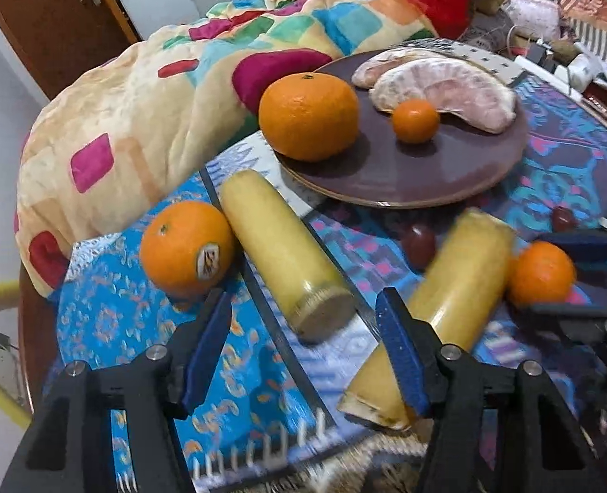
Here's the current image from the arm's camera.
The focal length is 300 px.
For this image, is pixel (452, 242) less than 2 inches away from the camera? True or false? false
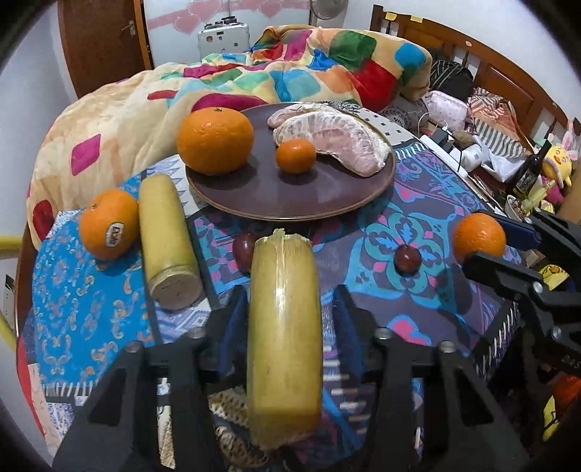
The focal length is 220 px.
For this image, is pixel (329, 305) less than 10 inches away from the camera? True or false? true
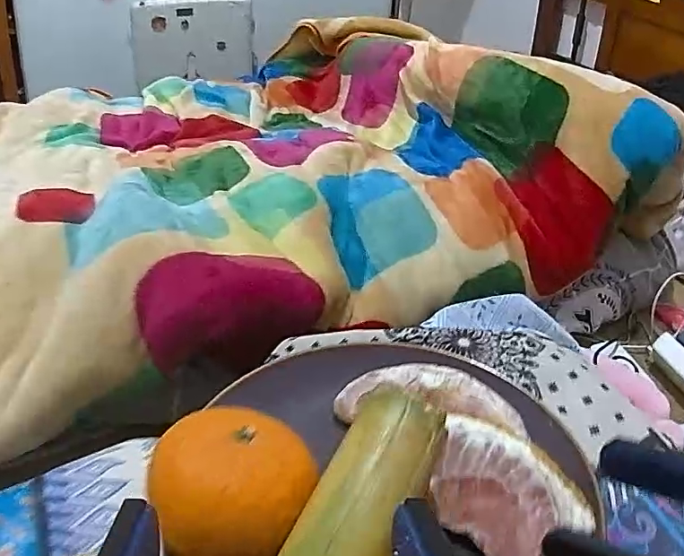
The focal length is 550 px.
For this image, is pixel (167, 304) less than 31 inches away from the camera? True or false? true
